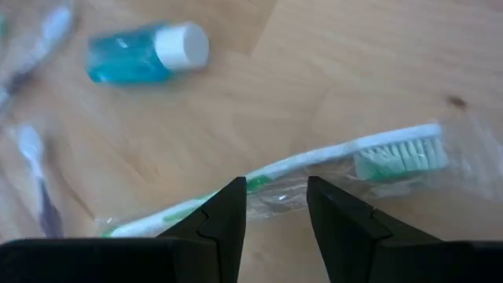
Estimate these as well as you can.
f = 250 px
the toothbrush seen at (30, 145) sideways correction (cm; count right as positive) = -19.0
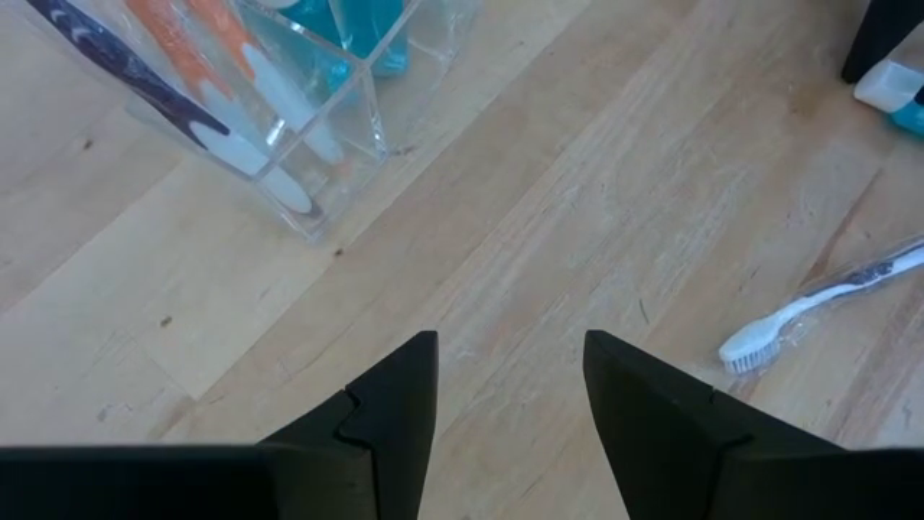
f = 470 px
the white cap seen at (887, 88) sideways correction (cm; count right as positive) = 22.5
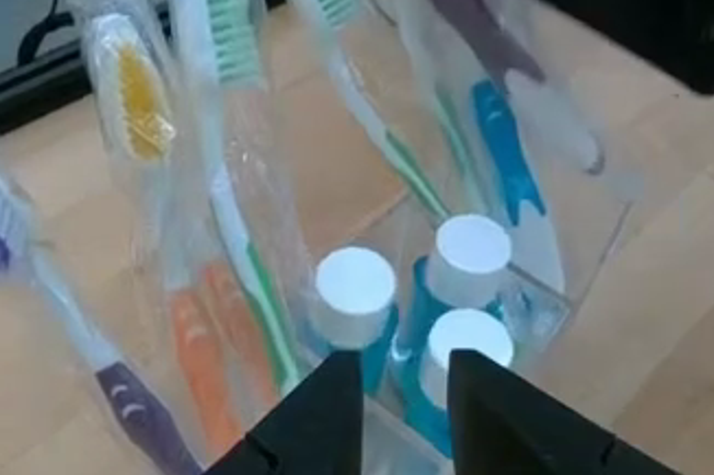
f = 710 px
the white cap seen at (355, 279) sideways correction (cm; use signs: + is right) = -0.4
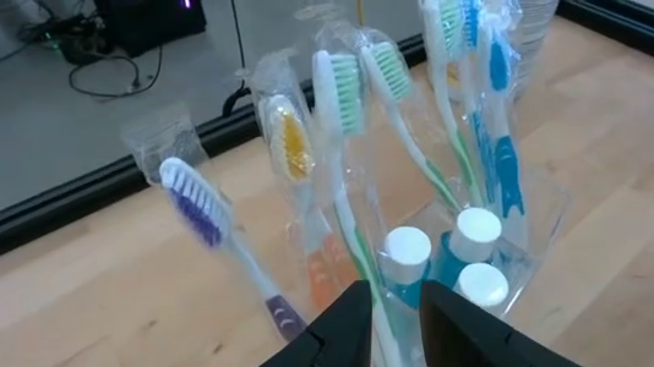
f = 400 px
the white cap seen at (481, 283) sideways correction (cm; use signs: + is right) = 4.6
